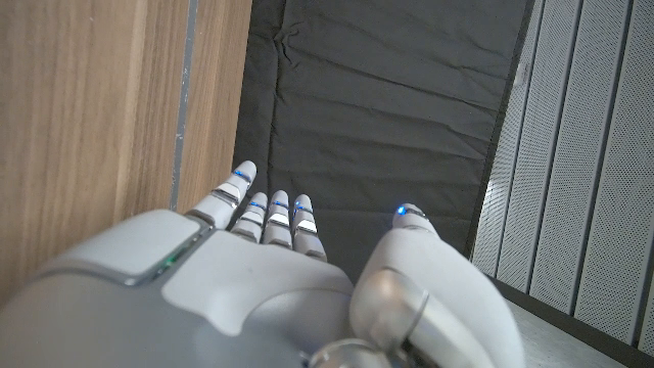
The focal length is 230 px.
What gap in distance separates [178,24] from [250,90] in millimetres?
381

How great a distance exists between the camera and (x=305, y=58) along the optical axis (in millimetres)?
616

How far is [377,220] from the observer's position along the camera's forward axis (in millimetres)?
738

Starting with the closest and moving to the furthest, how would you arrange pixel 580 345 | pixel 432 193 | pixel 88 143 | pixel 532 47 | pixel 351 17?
pixel 88 143 < pixel 351 17 < pixel 432 193 < pixel 580 345 < pixel 532 47

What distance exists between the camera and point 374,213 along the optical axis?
2.399 ft

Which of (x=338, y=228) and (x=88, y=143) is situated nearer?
(x=88, y=143)

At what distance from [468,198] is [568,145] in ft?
2.874

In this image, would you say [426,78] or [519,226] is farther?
[519,226]

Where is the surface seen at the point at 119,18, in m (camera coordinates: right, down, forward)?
(-0.131, -0.101, 0.146)

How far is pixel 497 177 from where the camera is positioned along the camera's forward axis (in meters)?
1.514

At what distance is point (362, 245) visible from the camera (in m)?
0.735

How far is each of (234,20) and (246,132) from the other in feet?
0.813

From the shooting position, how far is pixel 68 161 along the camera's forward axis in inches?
4.92

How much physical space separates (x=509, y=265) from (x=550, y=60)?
1121 millimetres

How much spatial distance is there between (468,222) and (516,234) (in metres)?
0.843

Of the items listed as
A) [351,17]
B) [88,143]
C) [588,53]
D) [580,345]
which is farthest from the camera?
[588,53]

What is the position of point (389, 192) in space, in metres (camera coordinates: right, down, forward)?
(0.219, 0.010, 0.737)

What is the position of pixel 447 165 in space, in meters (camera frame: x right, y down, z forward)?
(0.426, -0.077, 0.774)

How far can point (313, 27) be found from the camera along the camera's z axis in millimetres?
615

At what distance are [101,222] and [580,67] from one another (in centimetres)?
189.3

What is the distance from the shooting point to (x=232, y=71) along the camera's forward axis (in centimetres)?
40.9

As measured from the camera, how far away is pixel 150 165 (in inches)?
7.90

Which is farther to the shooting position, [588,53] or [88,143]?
[588,53]
